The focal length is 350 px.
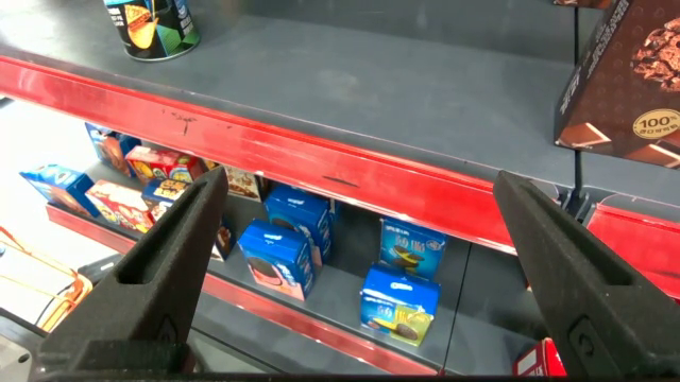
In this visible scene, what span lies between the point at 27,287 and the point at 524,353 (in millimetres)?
943

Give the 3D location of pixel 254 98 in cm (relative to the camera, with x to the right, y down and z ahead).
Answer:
(-6.5, -7.2, 26.8)

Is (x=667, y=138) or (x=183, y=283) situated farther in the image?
(x=667, y=138)

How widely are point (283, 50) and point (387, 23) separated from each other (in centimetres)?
10.5

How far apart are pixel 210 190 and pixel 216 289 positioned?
0.614 meters

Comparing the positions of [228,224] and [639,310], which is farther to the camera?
[228,224]

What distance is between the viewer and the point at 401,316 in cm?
48.9

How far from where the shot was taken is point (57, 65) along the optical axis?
0.320 meters

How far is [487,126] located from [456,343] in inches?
17.11

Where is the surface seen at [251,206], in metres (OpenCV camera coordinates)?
(-0.191, 0.033, 0.760)

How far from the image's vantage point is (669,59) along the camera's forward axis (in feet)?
0.525

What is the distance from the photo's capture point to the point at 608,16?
173 mm

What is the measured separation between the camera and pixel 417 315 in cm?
46.8

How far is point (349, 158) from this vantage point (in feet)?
0.775

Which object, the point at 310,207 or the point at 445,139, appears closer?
the point at 445,139

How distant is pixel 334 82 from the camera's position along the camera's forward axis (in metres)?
0.276

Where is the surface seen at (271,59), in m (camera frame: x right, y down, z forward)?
(-0.059, -0.115, 0.303)

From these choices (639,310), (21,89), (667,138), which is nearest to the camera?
(639,310)

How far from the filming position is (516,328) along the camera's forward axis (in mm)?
556

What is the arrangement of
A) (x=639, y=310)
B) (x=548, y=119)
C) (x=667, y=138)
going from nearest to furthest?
(x=639, y=310) < (x=667, y=138) < (x=548, y=119)

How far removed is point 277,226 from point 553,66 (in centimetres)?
42.7

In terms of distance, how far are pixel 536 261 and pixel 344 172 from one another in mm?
159

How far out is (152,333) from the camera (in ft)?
0.229
